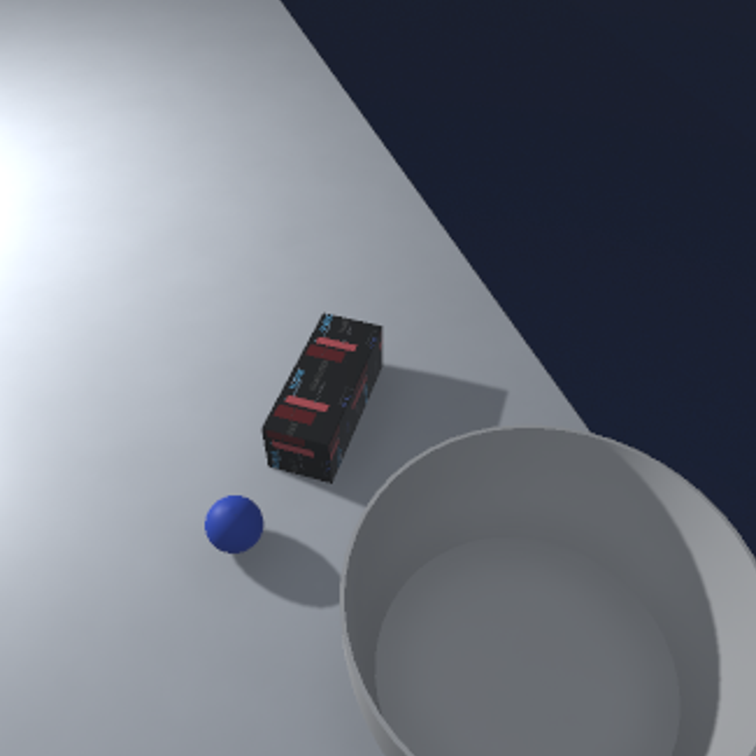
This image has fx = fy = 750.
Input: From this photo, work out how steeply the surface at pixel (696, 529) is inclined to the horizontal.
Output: 88 degrees
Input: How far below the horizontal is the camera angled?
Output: 48 degrees
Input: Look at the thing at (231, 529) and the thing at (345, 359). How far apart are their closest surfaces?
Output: 4cm
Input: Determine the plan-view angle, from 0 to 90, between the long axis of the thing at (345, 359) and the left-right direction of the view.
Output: 72 degrees
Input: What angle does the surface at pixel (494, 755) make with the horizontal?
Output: 0 degrees
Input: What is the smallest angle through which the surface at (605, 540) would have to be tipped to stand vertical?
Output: 16 degrees
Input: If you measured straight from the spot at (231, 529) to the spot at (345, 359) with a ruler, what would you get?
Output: 16cm
